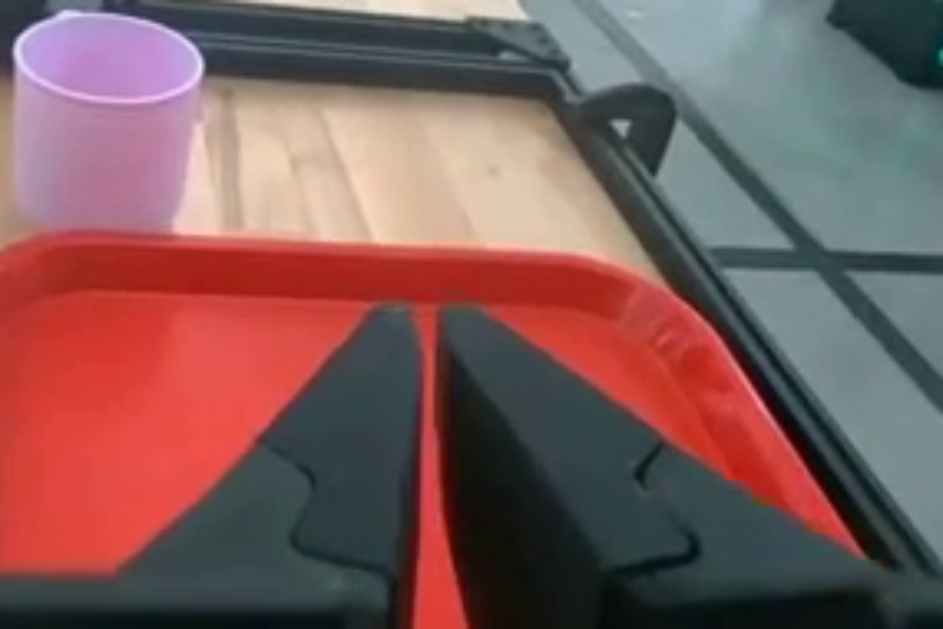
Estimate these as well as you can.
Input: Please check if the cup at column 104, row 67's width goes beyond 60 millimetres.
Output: yes
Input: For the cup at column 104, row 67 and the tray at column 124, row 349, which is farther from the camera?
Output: the cup
